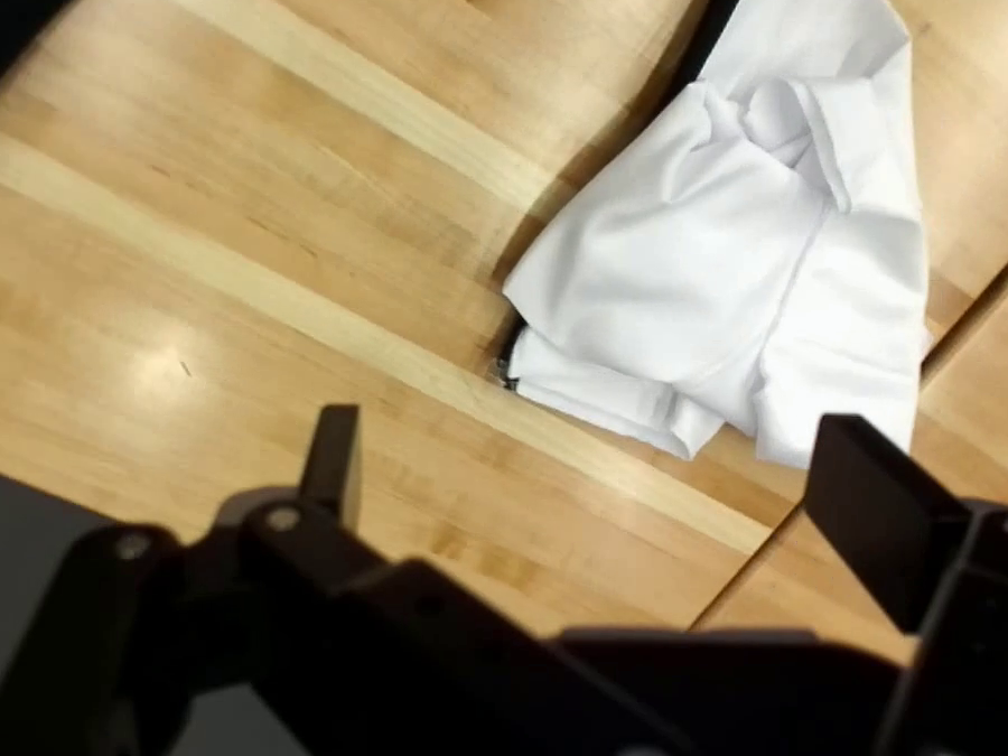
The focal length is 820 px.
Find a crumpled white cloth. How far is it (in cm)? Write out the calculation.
Location: (708, 264)
Endpoints: (582, 189), (922, 218)
Size in pixels = √((922 − 582)² + (218 − 189)²) = 341 px
Physical size ≈ 19.3 cm
Depth = focal length × physical size / size in pixels = 820 × 19.3 / 341 = 46.4 cm
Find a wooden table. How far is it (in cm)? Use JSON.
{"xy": [260, 229], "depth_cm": 47.0}
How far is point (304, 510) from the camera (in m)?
0.115
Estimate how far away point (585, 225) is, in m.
0.454
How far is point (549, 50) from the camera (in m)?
0.448
